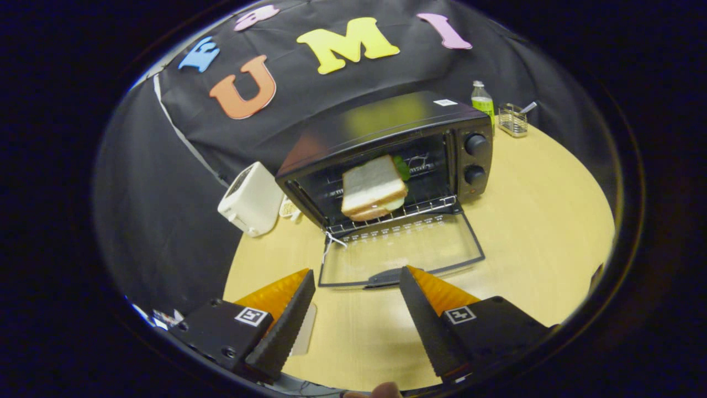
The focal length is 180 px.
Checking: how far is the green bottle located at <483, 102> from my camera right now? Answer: 0.30m
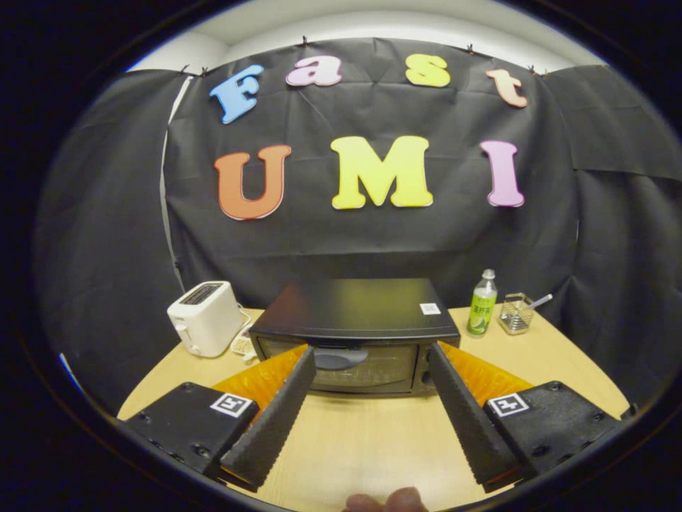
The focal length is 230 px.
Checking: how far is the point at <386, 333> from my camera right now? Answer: 0.31m
